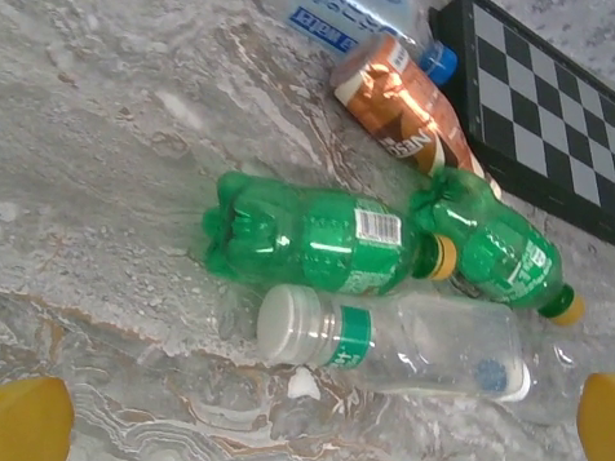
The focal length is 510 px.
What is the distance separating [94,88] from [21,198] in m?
0.08

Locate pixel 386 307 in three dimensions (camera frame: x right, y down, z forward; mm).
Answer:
(43, 42, 276)

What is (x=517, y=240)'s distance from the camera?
35.0cm

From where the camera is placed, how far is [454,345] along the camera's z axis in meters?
0.28

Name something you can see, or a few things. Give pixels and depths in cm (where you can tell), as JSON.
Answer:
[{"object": "clear green-labelled bottle", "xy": [393, 345]}, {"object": "green bottle", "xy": [309, 243], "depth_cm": 26.1}]

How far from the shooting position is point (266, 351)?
0.857 ft

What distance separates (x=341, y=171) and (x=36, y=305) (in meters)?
0.21

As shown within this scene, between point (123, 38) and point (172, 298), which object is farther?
point (123, 38)

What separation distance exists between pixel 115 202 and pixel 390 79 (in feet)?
0.62

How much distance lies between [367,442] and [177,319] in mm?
136

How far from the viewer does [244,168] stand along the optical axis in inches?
12.58

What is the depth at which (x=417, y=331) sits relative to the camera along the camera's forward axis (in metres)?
0.28

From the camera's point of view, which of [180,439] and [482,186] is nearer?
[180,439]

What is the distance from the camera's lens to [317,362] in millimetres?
265

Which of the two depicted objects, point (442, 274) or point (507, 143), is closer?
point (442, 274)

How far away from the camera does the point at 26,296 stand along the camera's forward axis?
23.3 centimetres

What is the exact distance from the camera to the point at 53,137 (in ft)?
0.86

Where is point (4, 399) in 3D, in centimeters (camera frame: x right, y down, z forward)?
(-4.8, 2.7, 8.1)
